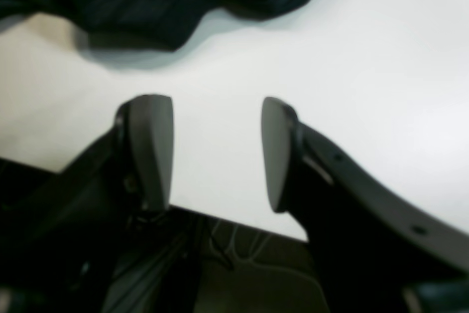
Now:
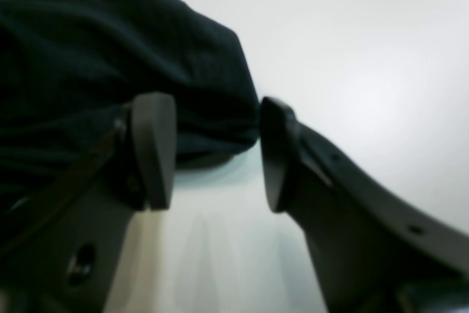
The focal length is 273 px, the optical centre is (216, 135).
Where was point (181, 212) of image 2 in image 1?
hidden
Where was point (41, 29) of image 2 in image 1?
out of view
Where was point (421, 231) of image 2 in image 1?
on the gripper
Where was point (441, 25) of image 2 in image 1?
out of view
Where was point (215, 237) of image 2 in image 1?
hidden
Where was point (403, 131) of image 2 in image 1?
out of view
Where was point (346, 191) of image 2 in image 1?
on the gripper
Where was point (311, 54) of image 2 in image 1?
out of view
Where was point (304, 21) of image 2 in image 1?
out of view
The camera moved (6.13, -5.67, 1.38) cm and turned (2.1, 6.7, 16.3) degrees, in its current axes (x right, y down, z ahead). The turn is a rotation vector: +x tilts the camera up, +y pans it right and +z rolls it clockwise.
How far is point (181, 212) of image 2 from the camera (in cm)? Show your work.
Match in image 1: hidden, so can't triangulate
Depth by eye ≈ 17.6 cm
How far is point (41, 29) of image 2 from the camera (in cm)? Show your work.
Match in image 1: out of view, so can't triangulate
Depth by eye ≈ 15.0 cm
